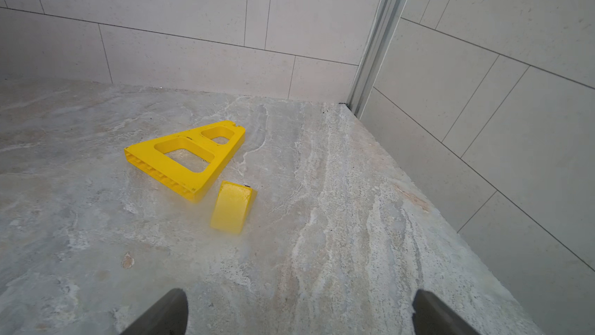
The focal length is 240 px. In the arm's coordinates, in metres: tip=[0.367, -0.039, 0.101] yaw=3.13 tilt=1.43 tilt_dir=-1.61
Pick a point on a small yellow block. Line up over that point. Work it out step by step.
Small yellow block: at (236, 197)
Spot straight below the gripper: below the picture
Error right in the picture ≈ -0.051 m
Error up in the picture ≈ 0.113 m
Picture right, in the arm's axes = (cos(yaw), sin(yaw)) = (cos(3.13), sin(3.13)) = (-1.000, 0.012)
Picture up, in the arm's axes = (-sin(yaw), cos(yaw)) = (-0.012, -1.000)
Move = error right · picture right + error up · picture up = -0.051 · (-1.000, 0.012) + 0.113 · (-0.012, -1.000) = (0.050, -0.114) m
New position = tip + move = (0.367, -0.039) + (0.050, -0.114) = (0.417, -0.153) m
Distance to move = √(0.050² + (-0.114)²) = 0.124 m
Lined up to begin with (within 0.02 m)? 0.124 ≥ 0.02, so no
